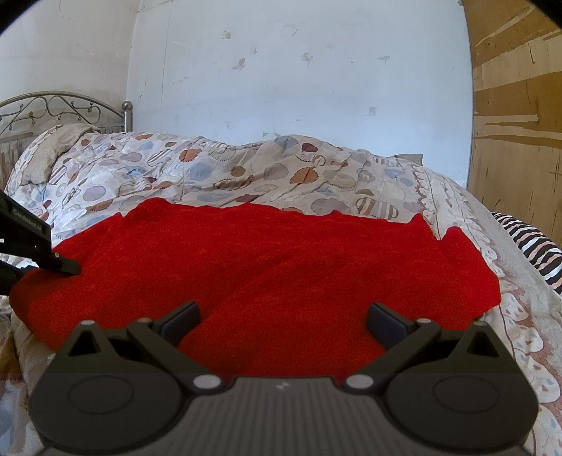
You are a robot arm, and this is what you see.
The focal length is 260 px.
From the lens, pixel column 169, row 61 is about 1356 millimetres away.
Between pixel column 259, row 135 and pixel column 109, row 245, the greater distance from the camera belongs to pixel column 259, row 135.
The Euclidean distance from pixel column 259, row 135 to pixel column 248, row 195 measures 1125 millimetres.
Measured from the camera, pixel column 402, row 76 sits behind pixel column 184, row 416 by 1070 millimetres.
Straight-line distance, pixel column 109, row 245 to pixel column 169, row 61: 1835 millimetres.
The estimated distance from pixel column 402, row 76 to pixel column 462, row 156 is 572 millimetres.
